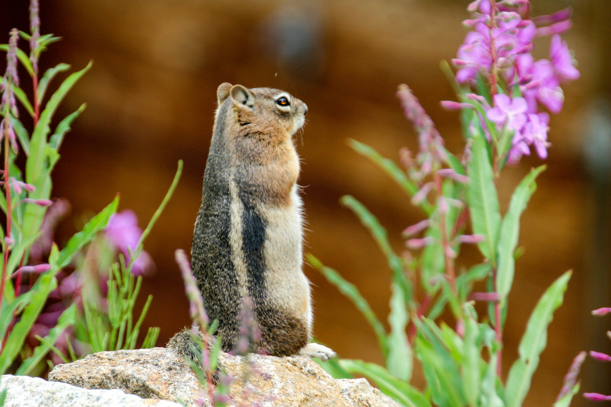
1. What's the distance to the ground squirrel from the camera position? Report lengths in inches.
23.2
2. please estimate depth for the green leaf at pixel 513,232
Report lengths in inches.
19.9
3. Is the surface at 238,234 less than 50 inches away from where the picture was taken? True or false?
True.
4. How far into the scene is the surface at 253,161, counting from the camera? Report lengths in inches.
24.6
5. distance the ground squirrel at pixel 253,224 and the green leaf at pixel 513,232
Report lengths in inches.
7.1
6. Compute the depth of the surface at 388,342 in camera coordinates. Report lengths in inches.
24.1
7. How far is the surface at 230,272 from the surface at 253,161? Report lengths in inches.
3.8
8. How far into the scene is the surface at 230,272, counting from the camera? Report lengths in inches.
22.3
